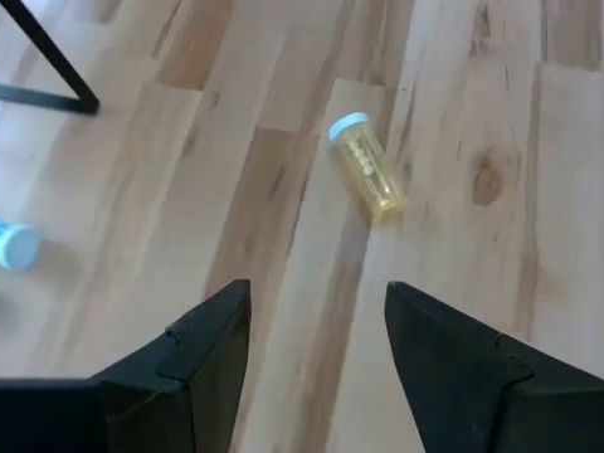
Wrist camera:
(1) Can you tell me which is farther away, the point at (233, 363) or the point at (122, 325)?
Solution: The point at (122, 325).
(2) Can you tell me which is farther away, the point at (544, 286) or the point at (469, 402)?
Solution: The point at (544, 286).
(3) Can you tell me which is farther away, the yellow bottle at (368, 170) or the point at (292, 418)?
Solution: The yellow bottle at (368, 170).
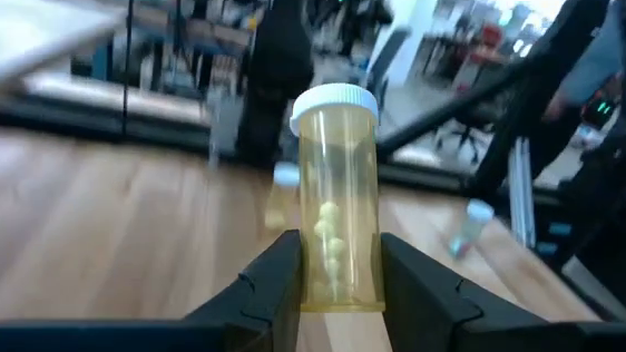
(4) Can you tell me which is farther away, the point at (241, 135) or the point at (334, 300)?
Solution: The point at (241, 135).
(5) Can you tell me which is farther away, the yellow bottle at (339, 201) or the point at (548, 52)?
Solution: The point at (548, 52).
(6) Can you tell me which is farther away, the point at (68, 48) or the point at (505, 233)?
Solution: The point at (505, 233).
